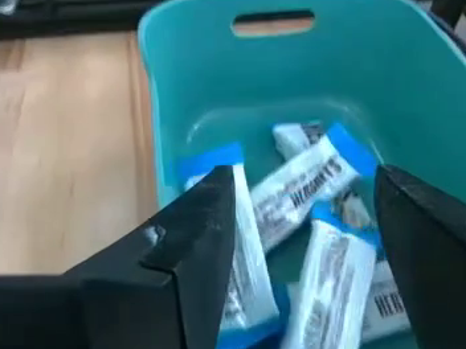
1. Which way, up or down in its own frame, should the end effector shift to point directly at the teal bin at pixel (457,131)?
Down.
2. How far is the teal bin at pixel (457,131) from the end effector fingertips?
0.120 meters.
